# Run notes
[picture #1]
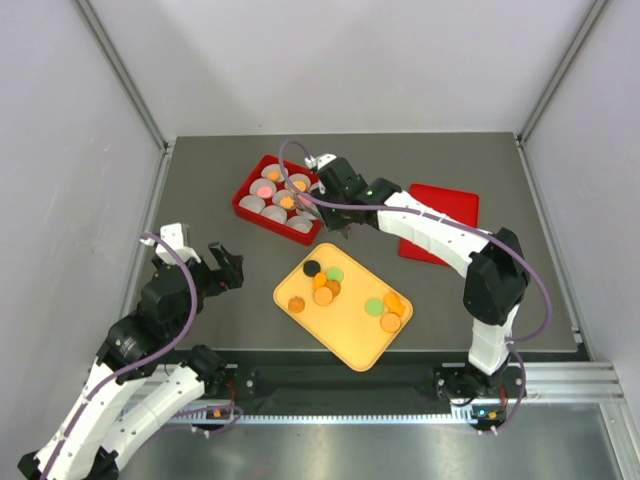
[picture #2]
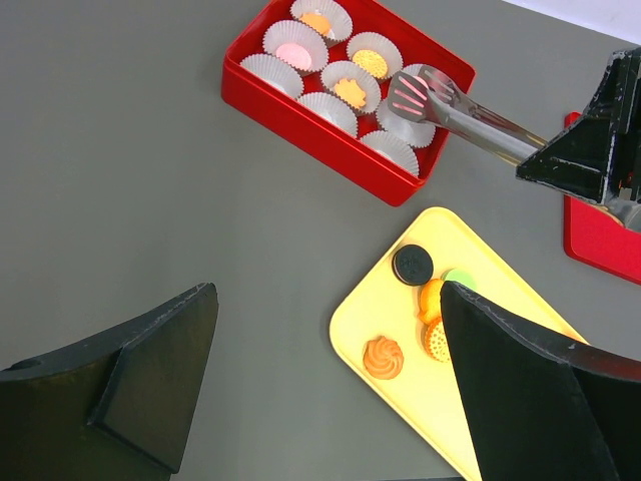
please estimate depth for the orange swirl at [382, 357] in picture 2 about 15.0 in
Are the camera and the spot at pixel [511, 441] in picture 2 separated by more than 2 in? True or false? true
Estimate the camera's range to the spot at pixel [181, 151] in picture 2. about 16.0 in
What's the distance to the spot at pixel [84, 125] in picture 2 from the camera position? about 15.2 in
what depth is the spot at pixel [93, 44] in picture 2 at about 16.4 in
